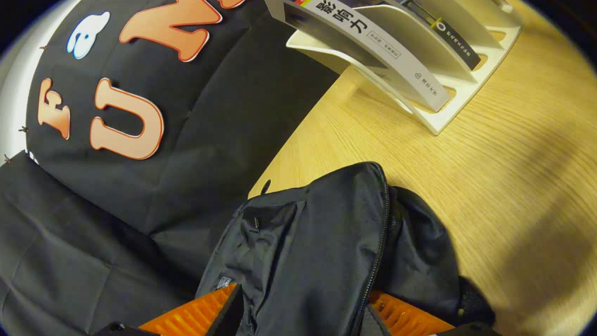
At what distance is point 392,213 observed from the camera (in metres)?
0.143

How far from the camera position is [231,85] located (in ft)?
2.060

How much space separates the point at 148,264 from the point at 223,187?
516mm

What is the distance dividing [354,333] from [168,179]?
876mm

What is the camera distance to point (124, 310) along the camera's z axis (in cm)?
48.5

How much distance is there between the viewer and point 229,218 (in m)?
0.957

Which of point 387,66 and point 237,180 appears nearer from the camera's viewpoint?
point 387,66

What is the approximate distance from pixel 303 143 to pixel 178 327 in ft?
1.821

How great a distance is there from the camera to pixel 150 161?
2.398ft

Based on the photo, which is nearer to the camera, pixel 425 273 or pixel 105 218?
pixel 425 273

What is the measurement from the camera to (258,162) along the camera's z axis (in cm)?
80.4

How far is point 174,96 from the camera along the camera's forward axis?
611mm

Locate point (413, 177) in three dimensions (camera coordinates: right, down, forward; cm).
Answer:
(12.1, 0.8, 21.8)

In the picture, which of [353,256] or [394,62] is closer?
[353,256]

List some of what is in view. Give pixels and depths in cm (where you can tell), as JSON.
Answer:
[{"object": "wooden table", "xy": [519, 174]}, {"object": "grey-spined book", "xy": [385, 47], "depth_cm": 19.1}, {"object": "cream bookshelf", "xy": [477, 18]}, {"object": "black schoolbag", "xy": [314, 259]}]

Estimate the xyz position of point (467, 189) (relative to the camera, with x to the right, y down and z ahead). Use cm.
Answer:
(14.4, 1.5, 15.4)

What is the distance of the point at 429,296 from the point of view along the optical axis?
10.0cm

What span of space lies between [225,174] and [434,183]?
743mm
